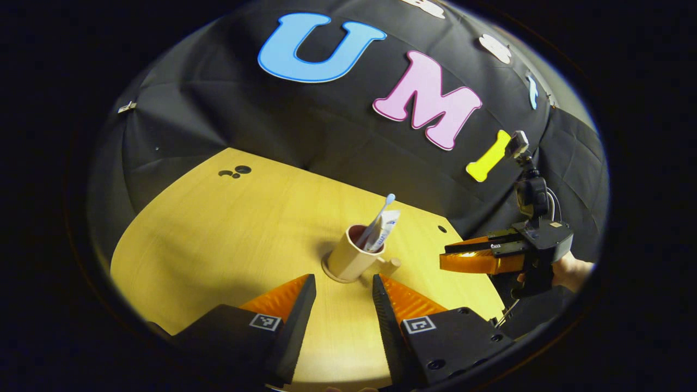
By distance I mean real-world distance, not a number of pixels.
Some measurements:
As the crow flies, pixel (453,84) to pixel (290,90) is 52cm.
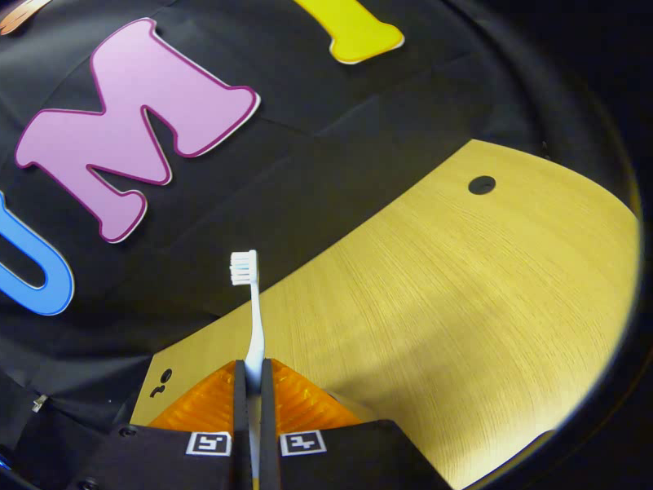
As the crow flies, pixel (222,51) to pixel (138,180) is 26cm.
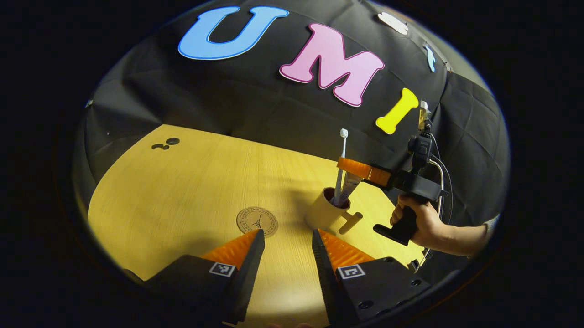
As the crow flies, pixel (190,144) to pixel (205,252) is 41cm.
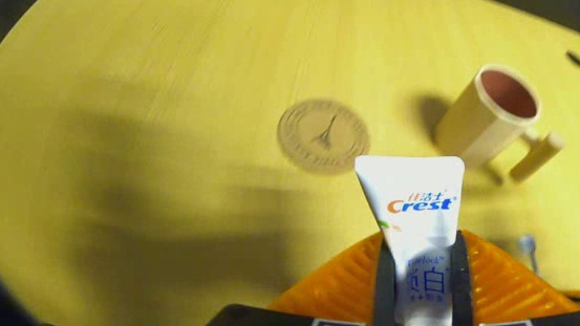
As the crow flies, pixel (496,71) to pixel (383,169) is 26cm.
